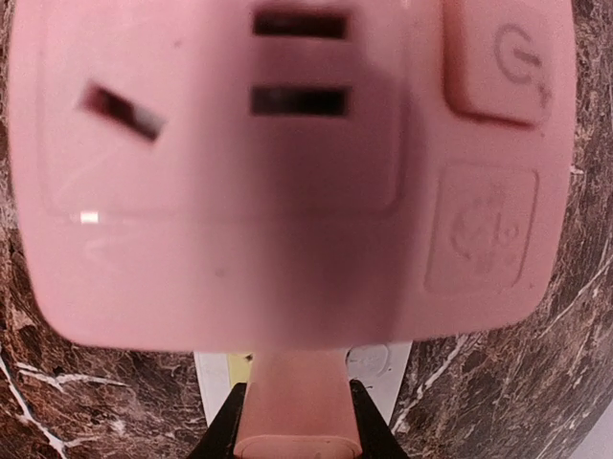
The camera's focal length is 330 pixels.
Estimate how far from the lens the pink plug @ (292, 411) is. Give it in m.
0.068 metres
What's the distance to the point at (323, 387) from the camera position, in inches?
3.0 inches
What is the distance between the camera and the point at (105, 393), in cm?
13.5 centimetres
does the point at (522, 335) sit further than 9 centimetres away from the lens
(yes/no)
Yes
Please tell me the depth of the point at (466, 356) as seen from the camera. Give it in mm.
157 millimetres
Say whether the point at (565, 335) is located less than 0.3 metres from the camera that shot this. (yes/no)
Yes
